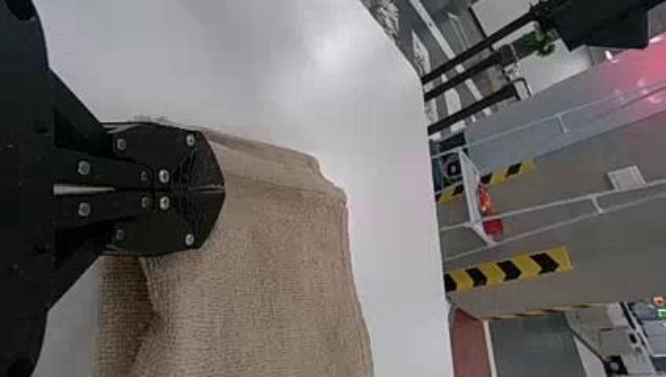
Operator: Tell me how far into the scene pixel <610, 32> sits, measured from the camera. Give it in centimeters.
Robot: About 154.5 cm
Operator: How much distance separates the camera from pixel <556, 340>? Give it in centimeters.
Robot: About 431.0 cm
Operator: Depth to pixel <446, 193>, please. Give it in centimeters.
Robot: About 244.0 cm
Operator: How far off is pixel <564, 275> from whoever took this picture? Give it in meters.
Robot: About 1.861 m
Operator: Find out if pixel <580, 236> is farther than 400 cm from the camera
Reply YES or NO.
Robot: NO
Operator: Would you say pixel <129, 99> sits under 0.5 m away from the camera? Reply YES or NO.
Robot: YES
